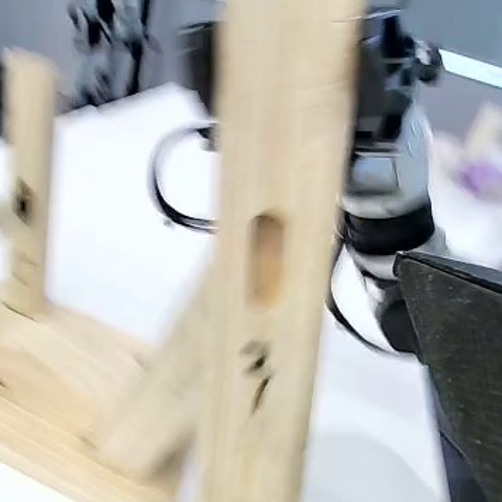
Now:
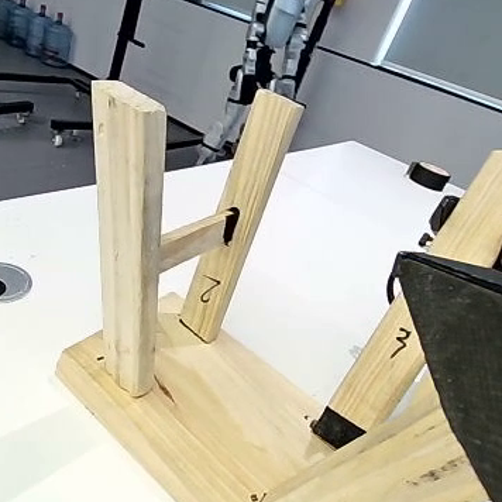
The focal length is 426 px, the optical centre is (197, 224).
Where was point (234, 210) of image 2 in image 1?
[24, 188]
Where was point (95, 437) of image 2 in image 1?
out of view
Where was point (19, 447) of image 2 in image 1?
out of view
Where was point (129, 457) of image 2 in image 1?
out of view
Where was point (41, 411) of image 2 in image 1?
out of view
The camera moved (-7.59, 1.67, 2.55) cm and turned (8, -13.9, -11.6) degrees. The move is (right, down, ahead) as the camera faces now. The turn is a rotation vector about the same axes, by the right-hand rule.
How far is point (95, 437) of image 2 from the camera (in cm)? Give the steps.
Match in image 1: out of view, so can't triangulate
Depth: about 30.0 cm
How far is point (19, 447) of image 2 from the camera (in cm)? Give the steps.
Match in image 1: out of view, so can't triangulate
Depth: about 27.9 cm
